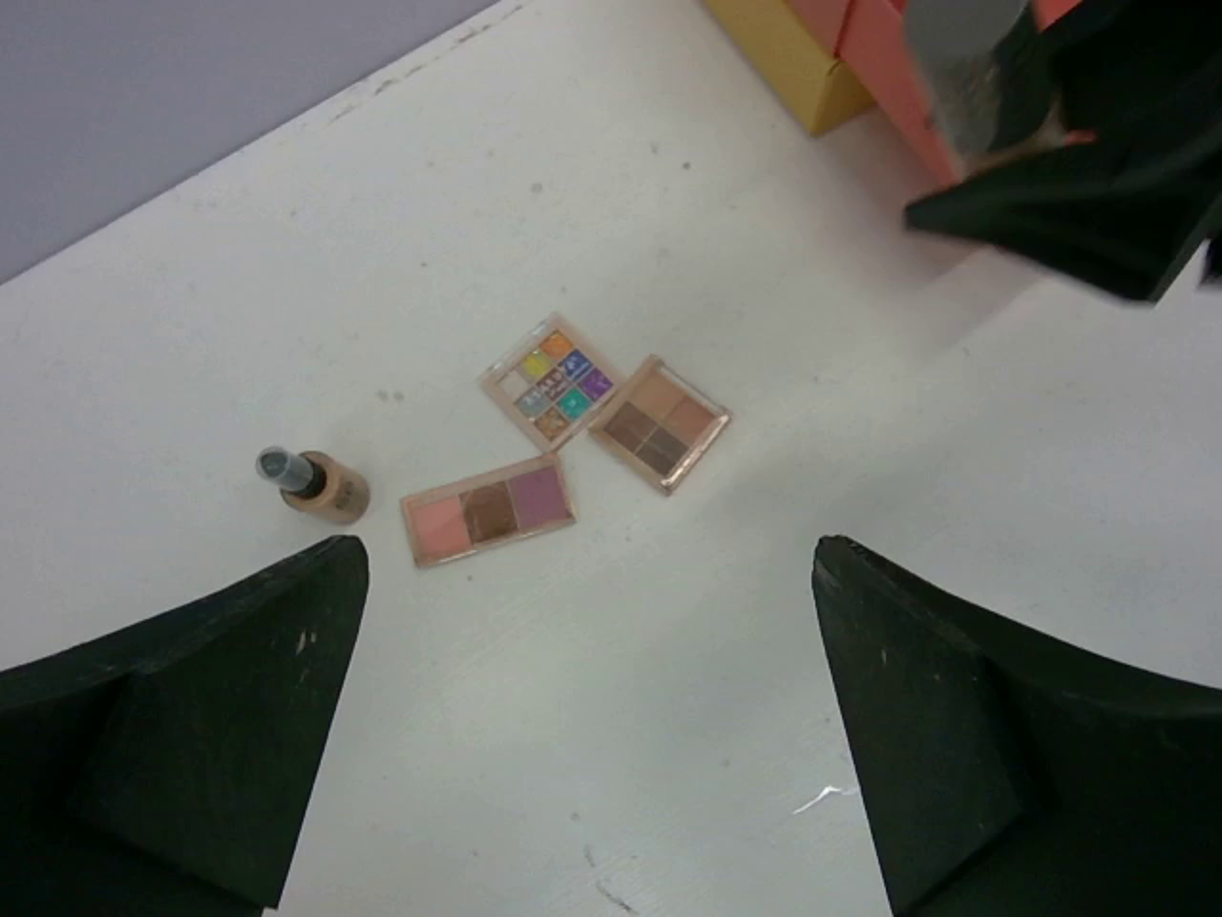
Is the width of the many-coloured palette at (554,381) shorter than 0.2 m? -> yes
In the wrist camera image, does the many-coloured palette need to be moved right or left to be at the small bottle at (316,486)? -> left
Is the small bottle too broad to fit between fingers with a 0.02 m opening? -> yes
